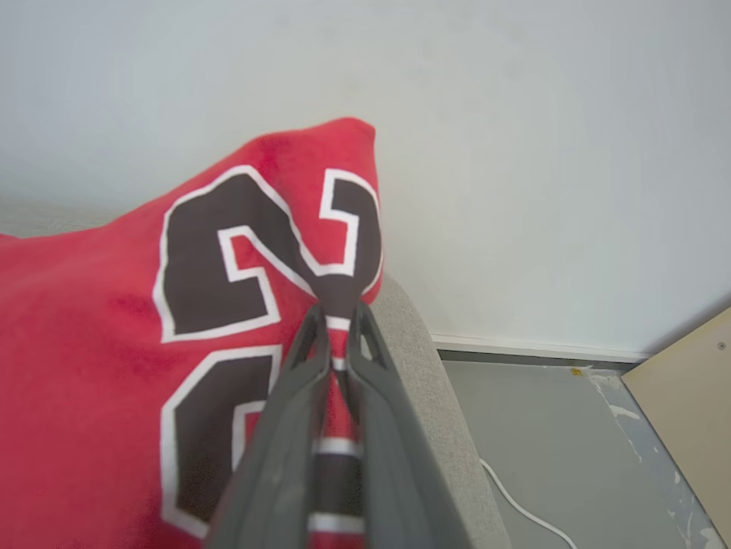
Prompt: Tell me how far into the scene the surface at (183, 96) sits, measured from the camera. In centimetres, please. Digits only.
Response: 30.4

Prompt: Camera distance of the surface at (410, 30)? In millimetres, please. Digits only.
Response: 322

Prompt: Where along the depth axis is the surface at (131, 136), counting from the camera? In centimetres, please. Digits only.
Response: 31.6

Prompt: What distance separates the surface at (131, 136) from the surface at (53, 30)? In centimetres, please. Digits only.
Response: 8.2

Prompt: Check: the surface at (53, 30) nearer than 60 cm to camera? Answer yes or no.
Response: yes

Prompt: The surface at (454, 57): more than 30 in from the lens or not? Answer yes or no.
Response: no

